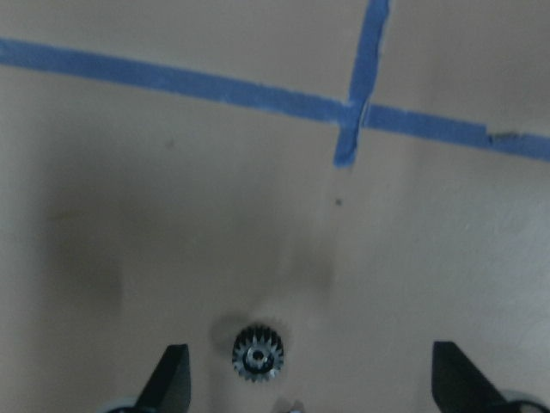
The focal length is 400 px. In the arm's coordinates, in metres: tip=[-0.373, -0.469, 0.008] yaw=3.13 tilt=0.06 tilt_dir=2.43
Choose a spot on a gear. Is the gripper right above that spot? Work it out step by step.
Gear: at (259, 354)
Where the gripper would land: (303, 330)
Gap right in the picture ≈ -0.020 m
Gap up in the picture ≈ -0.007 m
Picture right, in the arm's axes = (cos(yaw), sin(yaw)) = (cos(3.13), sin(3.13)) = (-1.000, 0.012)
Picture up, in the arm's axes = (-sin(yaw), cos(yaw)) = (-0.012, -1.000)
Move = gap right × picture right + gap up × picture up = -0.020 × (-1.000, 0.012) + (-0.007) × (-0.012, -1.000) = (0.020, 0.007) m
Target = tip + move = (-0.373, -0.469) + (0.020, 0.007) = (-0.353, -0.462) m
Length of the move = √(0.020² + 0.007²) = 0.021 m
Lined up (within 0.02 m)? 0.021 ≥ 0.02, so no
